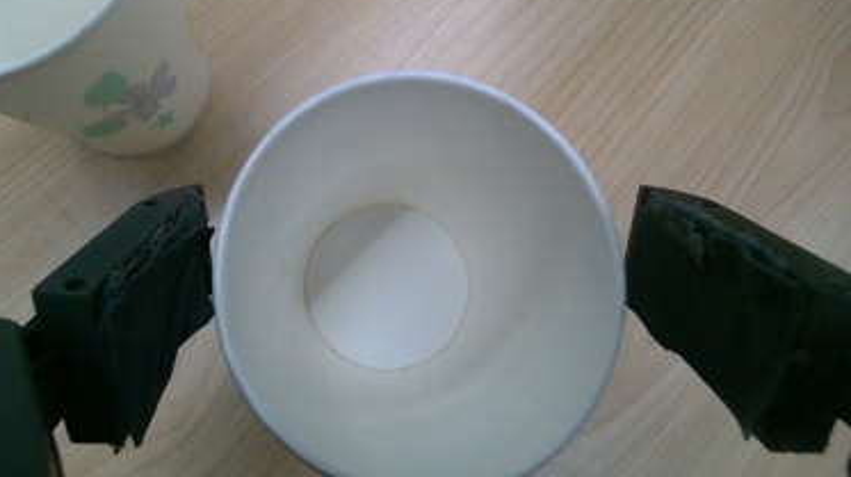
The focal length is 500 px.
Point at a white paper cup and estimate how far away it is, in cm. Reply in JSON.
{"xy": [423, 288], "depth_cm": 15.4}
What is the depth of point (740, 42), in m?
0.19
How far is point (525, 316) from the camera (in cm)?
11.0
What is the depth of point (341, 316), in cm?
15.4
